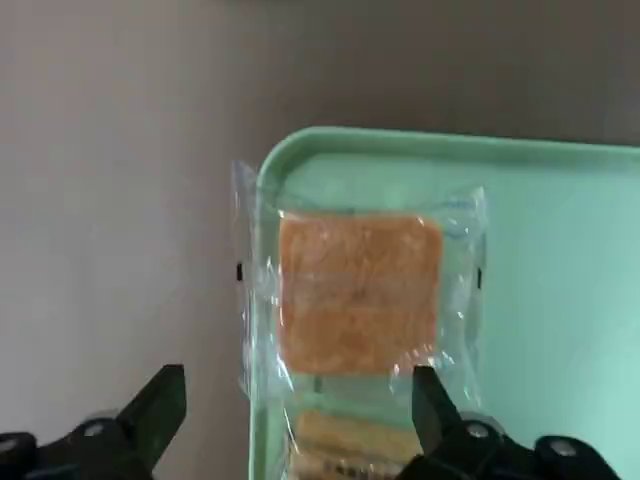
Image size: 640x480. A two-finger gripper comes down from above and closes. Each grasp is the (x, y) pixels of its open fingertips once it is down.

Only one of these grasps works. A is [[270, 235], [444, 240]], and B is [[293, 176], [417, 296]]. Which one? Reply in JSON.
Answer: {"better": "A", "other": "finger_hits_object"}

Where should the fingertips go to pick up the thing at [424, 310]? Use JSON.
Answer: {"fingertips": [[265, 280], [444, 285]]}

